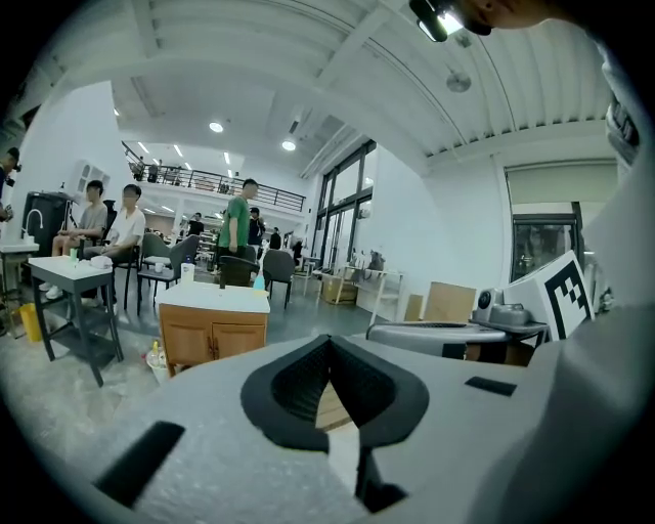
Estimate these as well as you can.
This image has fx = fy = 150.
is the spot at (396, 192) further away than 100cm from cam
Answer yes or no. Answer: yes
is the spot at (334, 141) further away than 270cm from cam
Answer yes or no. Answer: yes
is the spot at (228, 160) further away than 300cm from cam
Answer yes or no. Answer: yes
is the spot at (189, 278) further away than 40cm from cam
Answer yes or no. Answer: yes
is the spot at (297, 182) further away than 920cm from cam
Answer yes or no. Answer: no
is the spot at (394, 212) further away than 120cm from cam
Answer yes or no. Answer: yes
